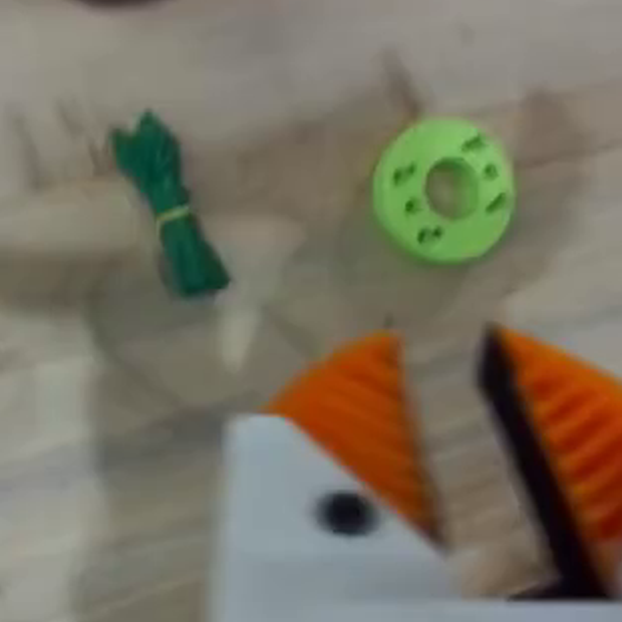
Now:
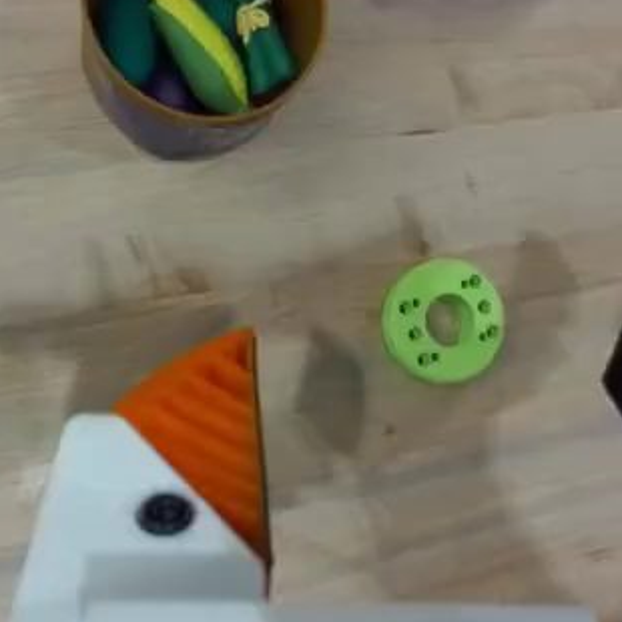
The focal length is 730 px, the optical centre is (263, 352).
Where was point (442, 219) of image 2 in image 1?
[436, 72]
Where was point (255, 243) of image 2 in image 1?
[217, 105]
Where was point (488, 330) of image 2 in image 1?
[496, 199]
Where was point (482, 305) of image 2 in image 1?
[488, 171]
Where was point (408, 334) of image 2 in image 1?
[405, 207]
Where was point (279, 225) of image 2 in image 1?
[245, 83]
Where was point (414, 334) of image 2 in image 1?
[412, 206]
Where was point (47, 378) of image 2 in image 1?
out of view
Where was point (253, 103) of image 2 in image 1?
out of view
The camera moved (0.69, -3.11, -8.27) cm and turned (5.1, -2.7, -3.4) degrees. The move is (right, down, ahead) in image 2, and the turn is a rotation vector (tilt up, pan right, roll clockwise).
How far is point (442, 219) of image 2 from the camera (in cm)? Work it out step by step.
Same point in image 1: (436, 72)
Lens distortion: small
Without the rotation = (436, 72) rotated by (-5.1, 2.7, 3.4) degrees = (481, 153)
Parallax in y = 153 - 219 = -66 px
Pixels from centre = 153 - 352 = -199 px
Depth = (focal length * move down - pixels from centre * move ahead) / parallax = (730 * (-3.11) - (-199) * (-8.27)) / (-66) = (-2270.3 - 1645.73) / (-66) = -3916.03 / (-66) = 59.3 cm
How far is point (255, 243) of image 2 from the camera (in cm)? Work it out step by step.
Same point in image 1: (217, 105)
Lens distortion: small
Without the rotation = (217, 105) rotated by (-5.1, 2.7, 3.4) degrees = (265, 175)
Parallax in y = 175 - 243 = -68 px
Pixels from centre = 175 - 352 = -177 px
Depth = (focal length * move down - pixels from centre * move ahead) / parallax = (730 * (-3.11) - (-177) * (-8.27)) / (-68) = (-2270.3 - 1463.79) / (-68) = -3734.09 / (-68) = 54.9 cm
